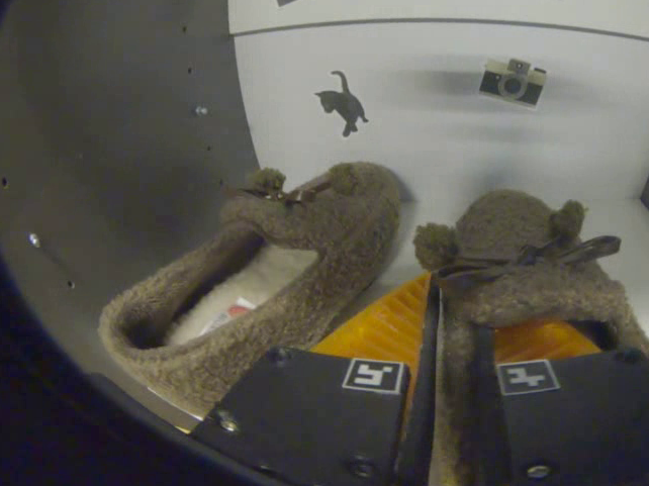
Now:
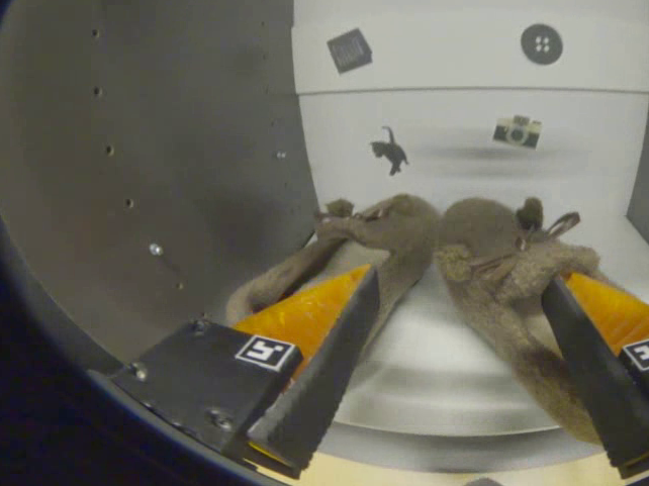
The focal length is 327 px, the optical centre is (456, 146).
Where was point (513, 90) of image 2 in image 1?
[509, 25]
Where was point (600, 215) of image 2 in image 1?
[609, 196]
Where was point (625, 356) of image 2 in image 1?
on the gripper
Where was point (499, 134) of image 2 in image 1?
[489, 84]
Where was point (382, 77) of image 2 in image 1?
[334, 8]
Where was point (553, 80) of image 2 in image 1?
[563, 16]
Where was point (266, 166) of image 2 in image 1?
[182, 126]
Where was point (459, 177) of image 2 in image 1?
[432, 138]
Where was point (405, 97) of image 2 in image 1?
[363, 32]
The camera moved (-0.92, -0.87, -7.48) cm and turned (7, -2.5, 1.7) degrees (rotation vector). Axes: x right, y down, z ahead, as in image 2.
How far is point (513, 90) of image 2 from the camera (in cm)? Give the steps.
In image 1: (509, 25)
Lens distortion: too large to triangulate
Estimated depth ~ 27.1 cm
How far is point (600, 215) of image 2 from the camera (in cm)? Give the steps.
In image 1: (609, 196)
Lens distortion: too large to triangulate
Estimated depth ~ 31.5 cm
